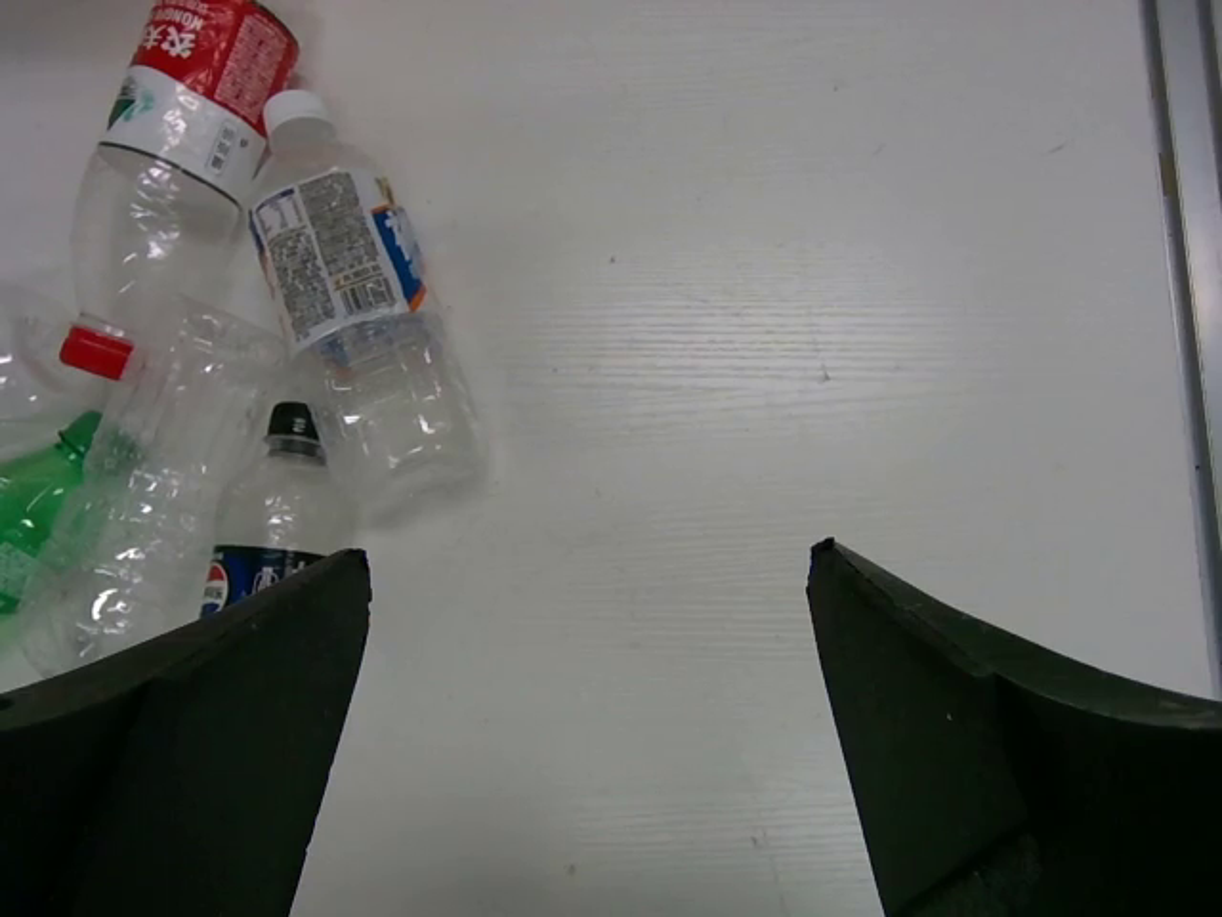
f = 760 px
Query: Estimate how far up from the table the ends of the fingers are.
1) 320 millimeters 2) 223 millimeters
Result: 2) 223 millimeters
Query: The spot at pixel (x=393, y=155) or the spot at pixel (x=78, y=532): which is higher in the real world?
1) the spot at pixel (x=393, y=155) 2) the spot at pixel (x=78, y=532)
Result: 2) the spot at pixel (x=78, y=532)
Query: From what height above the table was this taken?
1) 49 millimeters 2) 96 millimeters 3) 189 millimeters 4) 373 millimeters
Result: 4) 373 millimeters
